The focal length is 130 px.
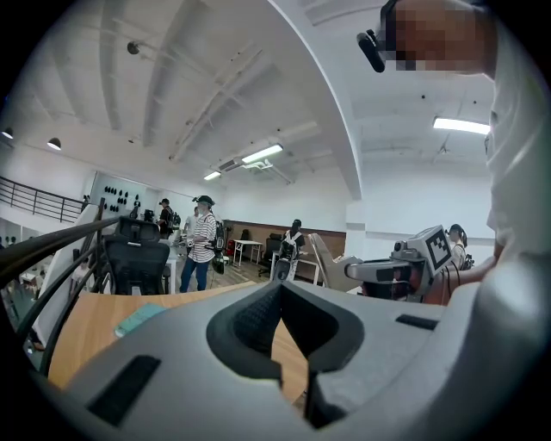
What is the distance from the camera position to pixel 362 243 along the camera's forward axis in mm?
2511

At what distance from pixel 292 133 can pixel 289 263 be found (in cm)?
274.9

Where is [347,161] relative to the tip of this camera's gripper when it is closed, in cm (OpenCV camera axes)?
(83.4, -72.5, 126.3)

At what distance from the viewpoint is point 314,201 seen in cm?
348.7

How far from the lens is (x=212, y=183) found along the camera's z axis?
18.160 ft

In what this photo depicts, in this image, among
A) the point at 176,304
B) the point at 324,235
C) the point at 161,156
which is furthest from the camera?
the point at 161,156

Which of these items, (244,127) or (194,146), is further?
(194,146)

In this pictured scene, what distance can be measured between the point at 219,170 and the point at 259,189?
152.5 centimetres

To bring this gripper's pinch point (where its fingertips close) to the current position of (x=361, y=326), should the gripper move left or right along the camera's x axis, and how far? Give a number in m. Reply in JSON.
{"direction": "right", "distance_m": 0.030}

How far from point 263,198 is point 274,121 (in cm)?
253.5

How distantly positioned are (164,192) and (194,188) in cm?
129.8

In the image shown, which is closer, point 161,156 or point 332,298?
point 332,298

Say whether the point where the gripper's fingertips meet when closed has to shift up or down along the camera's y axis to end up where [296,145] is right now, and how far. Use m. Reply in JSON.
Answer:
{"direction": "up", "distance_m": 1.771}

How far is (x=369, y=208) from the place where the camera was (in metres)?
2.567

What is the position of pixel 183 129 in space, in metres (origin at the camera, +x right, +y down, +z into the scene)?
(-2.559, -2.422, 2.709)

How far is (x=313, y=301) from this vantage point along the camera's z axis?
0.222ft

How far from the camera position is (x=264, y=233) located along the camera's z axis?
168.99 inches

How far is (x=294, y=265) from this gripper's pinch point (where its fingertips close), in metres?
2.661

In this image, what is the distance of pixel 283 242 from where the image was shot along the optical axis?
103.18 inches

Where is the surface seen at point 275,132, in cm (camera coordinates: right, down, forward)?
(-4.3, -197.1, 268.3)

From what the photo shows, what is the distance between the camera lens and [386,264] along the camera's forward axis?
16.3cm

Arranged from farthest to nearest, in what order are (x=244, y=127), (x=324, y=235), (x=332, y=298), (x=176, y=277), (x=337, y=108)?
(x=324, y=235)
(x=244, y=127)
(x=176, y=277)
(x=337, y=108)
(x=332, y=298)

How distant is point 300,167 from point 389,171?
2.373 m

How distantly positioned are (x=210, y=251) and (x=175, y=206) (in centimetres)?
437.2

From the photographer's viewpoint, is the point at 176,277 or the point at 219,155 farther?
the point at 219,155

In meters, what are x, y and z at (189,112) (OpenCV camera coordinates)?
(-2.013, -2.436, 2.169)

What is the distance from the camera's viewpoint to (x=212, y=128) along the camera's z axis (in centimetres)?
271.0
